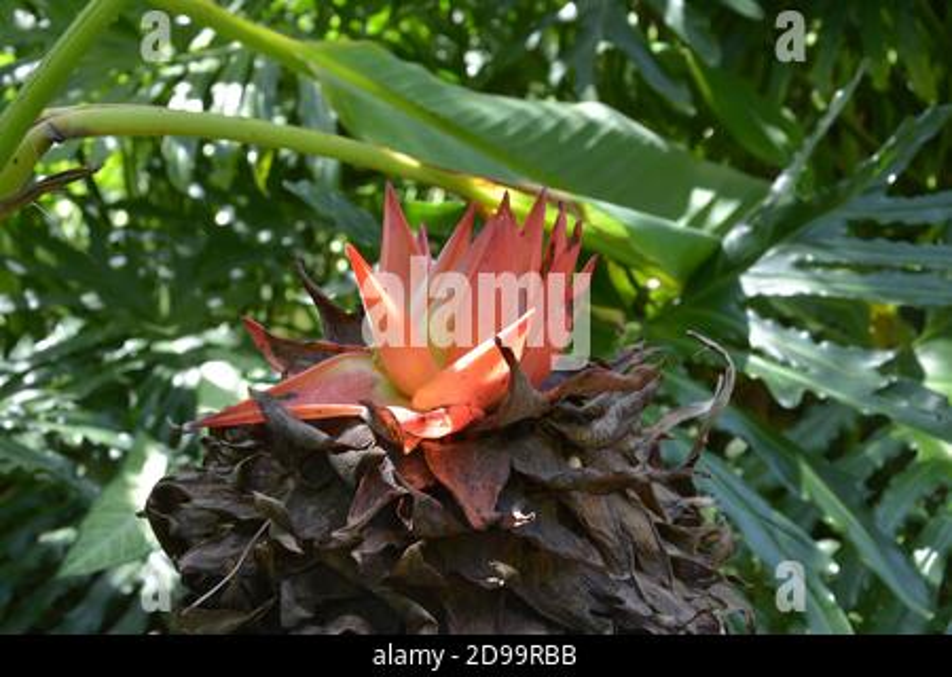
Q1. Give me the longest visible dimension of the thin twig at (231, 572). Give it in mm. Leave out the unit.
A1. 38

Q2. Give me the depth of the thin twig at (231, 572). Give it in mm. Leave out the unit.
A2. 695

Q3. Give me the width of the thin twig at (231, 572), please. Give it in mm. Leave out the unit.
A3. 2

Q4. How far is the brown scaly cone at (451, 519) to the thin twig at (231, 572)? Give it in mm. Leave out the unit.
A4. 73

Q5. Depth of the brown scaly cone from the viewer? Give it in mm. Leave out the unit.
A5. 677

